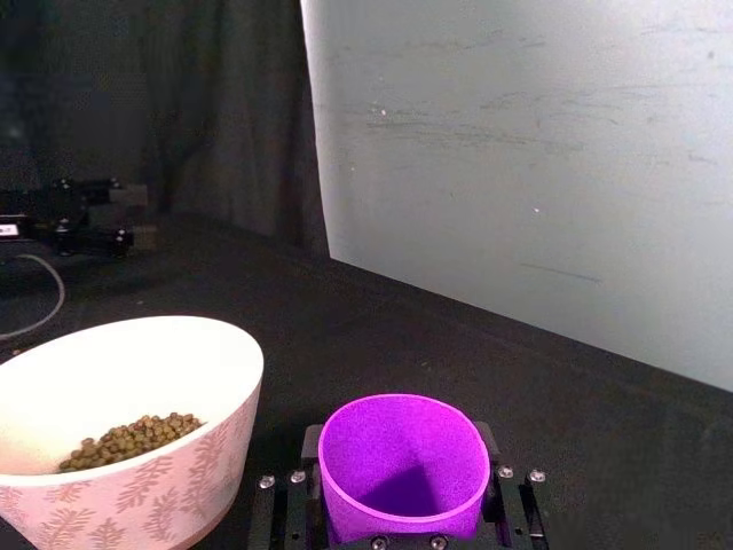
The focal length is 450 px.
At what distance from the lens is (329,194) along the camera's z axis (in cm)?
102.3

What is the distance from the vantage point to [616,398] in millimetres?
331

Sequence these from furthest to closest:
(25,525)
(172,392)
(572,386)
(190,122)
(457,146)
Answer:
(190,122) > (457,146) > (572,386) > (172,392) > (25,525)

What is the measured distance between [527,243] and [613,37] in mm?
302

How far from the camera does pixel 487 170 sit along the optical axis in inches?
29.08

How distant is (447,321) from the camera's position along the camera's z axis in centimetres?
43.6

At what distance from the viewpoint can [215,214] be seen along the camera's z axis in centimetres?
94.8

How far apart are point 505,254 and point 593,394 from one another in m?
0.447

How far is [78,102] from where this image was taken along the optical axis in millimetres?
757

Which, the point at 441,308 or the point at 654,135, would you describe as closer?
the point at 441,308

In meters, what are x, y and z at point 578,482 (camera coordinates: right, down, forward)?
(0.124, 0.121, 0.261)

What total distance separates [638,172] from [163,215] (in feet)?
2.560

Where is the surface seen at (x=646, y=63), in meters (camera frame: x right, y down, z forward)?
(0.347, -0.263, 0.553)

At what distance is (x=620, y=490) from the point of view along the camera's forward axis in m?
0.255

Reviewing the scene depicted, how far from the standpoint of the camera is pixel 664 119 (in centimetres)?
55.5

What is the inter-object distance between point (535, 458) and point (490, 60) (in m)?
0.607

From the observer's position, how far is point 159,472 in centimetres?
17.2

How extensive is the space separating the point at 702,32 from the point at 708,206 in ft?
0.655

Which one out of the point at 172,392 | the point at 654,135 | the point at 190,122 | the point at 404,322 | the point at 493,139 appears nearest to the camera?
the point at 172,392

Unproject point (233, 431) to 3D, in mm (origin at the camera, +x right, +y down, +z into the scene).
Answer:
(-59, 69, 198)

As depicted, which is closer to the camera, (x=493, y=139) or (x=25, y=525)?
(x=25, y=525)

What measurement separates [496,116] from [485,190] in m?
0.118

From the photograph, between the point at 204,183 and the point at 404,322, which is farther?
the point at 204,183
